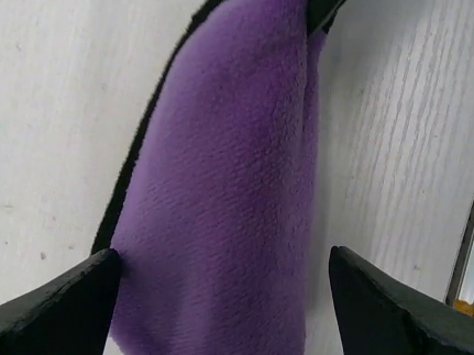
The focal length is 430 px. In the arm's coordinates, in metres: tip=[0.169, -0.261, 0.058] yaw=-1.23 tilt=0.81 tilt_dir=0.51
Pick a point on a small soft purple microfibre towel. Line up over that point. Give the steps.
Small soft purple microfibre towel: at (211, 239)
Where the gripper would land: (225, 253)
Offset right in the picture ≈ -0.001 m
Offset up in the picture ≈ 0.008 m
Picture right, in the arm's axes = (cos(yaw), sin(yaw)) = (cos(-1.23), sin(-1.23)) = (0.334, -0.942)
Picture up, in the arm's axes = (-sin(yaw), cos(yaw)) = (0.942, 0.334)
Move = offset right × picture right + offset up × picture up = -0.001 × (0.334, -0.942) + 0.008 × (0.942, 0.334) = (0.007, 0.004) m
Goal = tip + move = (0.169, -0.261) + (0.007, 0.004) = (0.176, -0.257) m
Distance to move = √(0.007² + 0.004²) = 0.008 m
Lined up already (within 0.02 m)? 0.008 < 0.02, so yes
